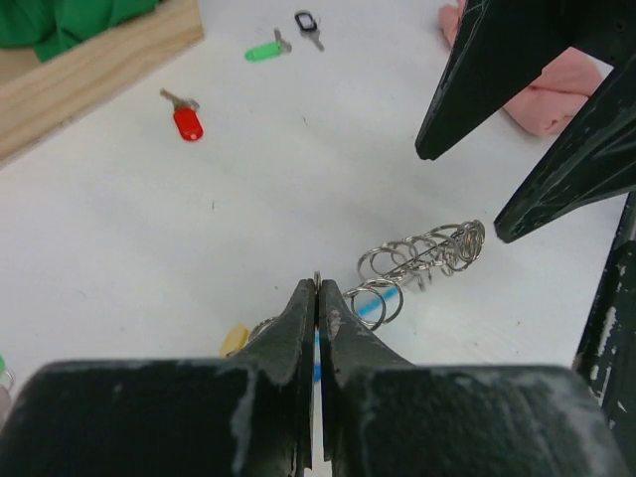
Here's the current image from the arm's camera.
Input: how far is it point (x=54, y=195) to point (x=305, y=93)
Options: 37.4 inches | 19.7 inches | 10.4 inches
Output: 10.4 inches
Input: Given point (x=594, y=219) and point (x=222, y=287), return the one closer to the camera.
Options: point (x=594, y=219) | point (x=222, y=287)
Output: point (x=222, y=287)
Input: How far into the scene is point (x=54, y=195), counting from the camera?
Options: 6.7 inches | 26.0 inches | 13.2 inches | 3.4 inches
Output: 13.2 inches
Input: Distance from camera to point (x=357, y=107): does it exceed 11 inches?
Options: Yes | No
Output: Yes
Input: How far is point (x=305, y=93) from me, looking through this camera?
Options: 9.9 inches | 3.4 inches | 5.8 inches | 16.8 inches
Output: 16.8 inches
